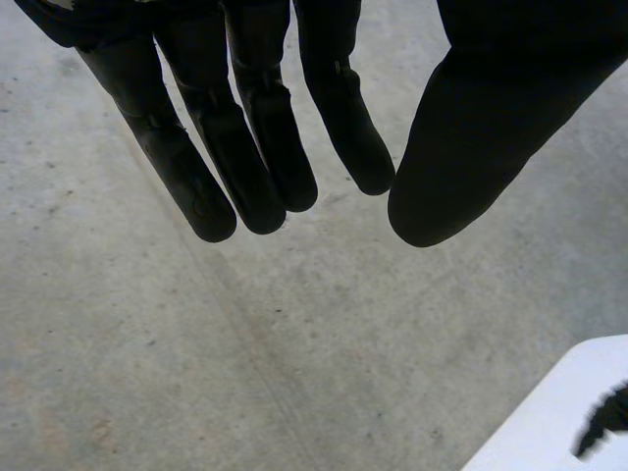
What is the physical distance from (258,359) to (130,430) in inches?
8.58

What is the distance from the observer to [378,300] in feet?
2.50

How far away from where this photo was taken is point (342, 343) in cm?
71.6

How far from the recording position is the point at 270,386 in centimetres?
65.7

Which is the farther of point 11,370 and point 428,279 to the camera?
point 428,279

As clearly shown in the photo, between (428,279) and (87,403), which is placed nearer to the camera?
(87,403)

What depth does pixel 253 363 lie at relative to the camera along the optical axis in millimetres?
661

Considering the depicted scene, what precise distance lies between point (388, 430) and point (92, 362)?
0.51m

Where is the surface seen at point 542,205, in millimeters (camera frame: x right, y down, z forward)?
(578, -85, 973)

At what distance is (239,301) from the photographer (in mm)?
687

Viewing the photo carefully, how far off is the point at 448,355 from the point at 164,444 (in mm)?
540

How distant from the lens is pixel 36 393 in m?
0.57

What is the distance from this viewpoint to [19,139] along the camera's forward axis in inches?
26.41

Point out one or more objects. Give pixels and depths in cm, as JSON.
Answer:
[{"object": "grey concrete wall", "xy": [196, 344], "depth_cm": 64.6}]

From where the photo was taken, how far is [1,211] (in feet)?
2.06

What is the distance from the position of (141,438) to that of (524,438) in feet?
2.10

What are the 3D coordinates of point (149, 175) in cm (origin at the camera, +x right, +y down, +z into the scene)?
(-30.7, -11.8, 71.3)
